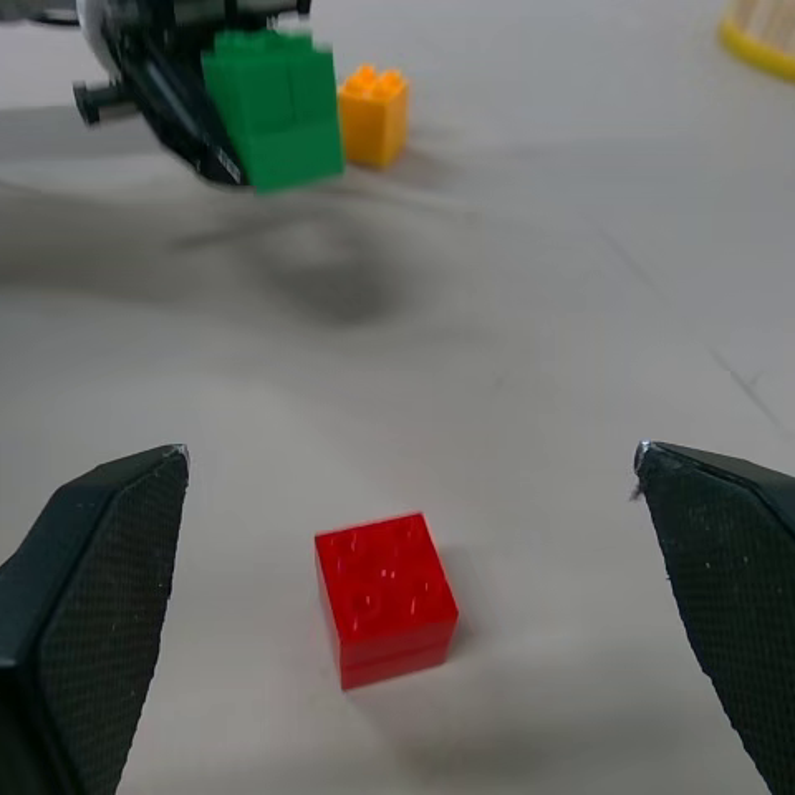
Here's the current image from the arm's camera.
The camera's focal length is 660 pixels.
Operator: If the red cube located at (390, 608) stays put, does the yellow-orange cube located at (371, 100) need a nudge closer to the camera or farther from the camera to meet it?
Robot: closer
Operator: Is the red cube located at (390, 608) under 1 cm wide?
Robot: no
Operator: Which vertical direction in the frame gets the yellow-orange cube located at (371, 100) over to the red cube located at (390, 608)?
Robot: down
